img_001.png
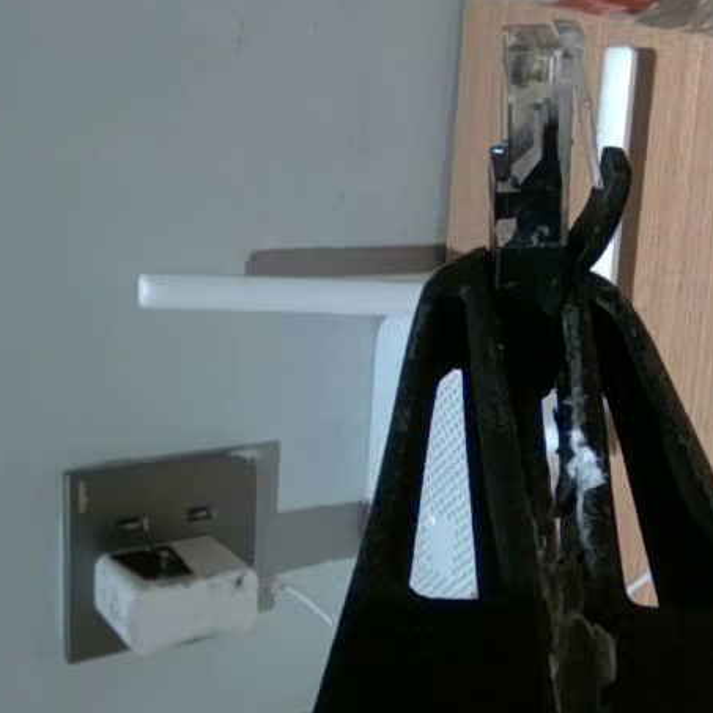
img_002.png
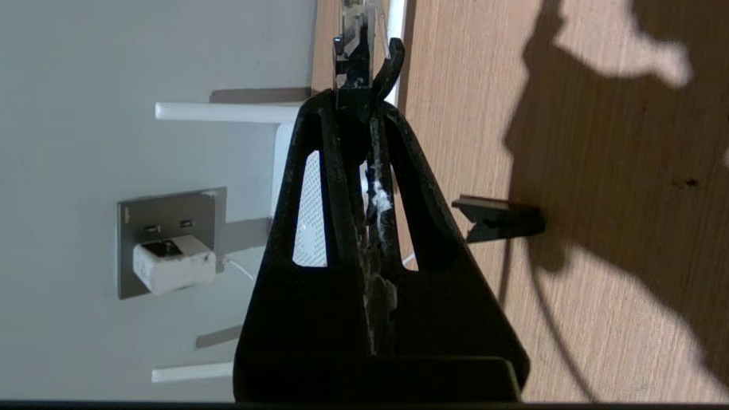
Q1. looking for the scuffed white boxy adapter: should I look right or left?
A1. Left

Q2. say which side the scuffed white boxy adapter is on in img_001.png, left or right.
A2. Left

